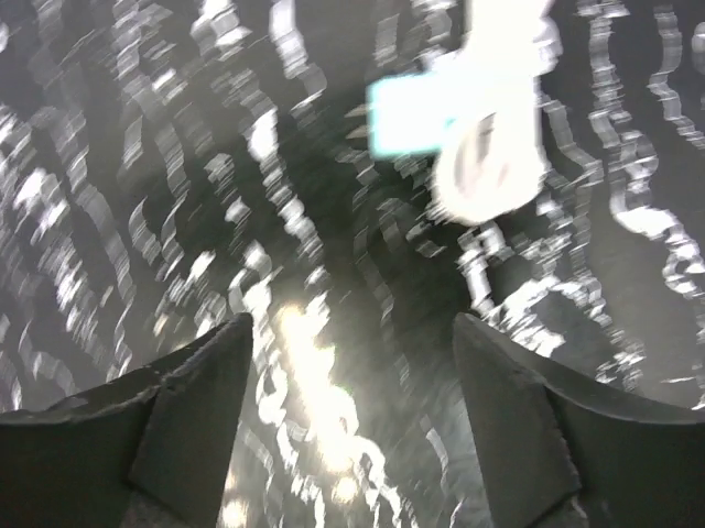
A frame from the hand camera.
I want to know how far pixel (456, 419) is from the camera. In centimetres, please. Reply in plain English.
Along the camera's viewing axis, pixel (456, 419) is 27.6 centimetres out.
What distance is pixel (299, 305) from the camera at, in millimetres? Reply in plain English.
The camera sees pixel (299, 305) at a depth of 290 millimetres.
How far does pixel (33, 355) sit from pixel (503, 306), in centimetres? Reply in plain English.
Measured point to point, pixel (503, 306) and pixel (33, 355) are 35.5 centimetres apart.
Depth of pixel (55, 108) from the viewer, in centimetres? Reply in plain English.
In camera coordinates, pixel (55, 108) has a depth of 31.3 centimetres.
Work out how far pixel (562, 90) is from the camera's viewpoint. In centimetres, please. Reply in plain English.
From the viewpoint of this photo, pixel (562, 90) is 24.7 centimetres away.
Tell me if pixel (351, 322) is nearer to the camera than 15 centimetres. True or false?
False
